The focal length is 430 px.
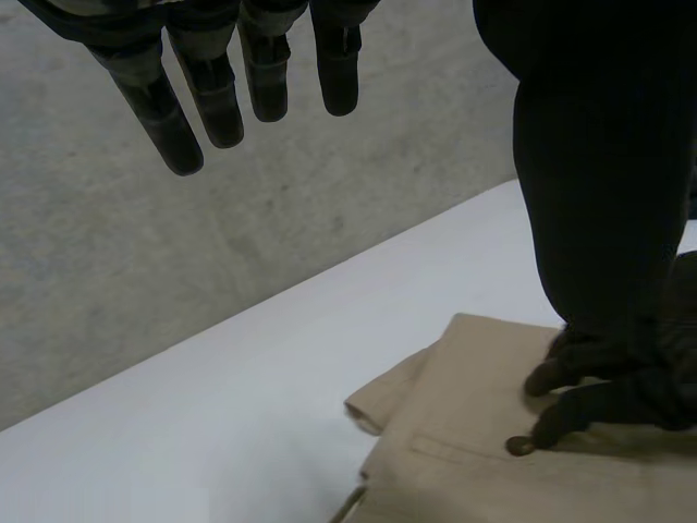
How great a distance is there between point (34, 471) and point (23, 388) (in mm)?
185

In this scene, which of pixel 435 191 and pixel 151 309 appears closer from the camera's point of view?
pixel 151 309

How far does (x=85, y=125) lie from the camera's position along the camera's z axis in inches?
23.18

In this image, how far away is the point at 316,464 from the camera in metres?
0.339

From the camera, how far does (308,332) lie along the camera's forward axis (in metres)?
0.566

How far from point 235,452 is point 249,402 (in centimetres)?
7.2

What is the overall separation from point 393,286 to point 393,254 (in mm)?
144

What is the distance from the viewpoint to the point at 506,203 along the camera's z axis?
0.821 metres

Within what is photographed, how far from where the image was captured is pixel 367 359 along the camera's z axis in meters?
0.459

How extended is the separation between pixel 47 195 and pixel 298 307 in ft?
1.253

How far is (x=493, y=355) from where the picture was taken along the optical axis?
35.2cm

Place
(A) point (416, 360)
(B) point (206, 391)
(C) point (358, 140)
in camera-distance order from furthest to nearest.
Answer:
(C) point (358, 140) → (B) point (206, 391) → (A) point (416, 360)

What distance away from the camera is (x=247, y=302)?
73.8 centimetres

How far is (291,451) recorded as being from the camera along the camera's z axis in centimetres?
36.3

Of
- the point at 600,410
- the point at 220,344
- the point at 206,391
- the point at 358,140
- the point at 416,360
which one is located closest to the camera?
the point at 600,410

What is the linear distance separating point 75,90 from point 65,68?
2.9 centimetres

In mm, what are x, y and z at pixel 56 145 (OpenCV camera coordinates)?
(-399, -163, 576)

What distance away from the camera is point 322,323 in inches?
22.88

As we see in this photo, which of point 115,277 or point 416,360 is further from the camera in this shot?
point 115,277

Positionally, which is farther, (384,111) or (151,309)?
(384,111)

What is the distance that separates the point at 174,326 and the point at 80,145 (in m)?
0.297

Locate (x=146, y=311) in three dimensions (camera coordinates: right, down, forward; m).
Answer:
(-0.316, 0.072, 0.663)

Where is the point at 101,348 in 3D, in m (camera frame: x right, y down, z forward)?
(-0.374, 0.125, 0.641)
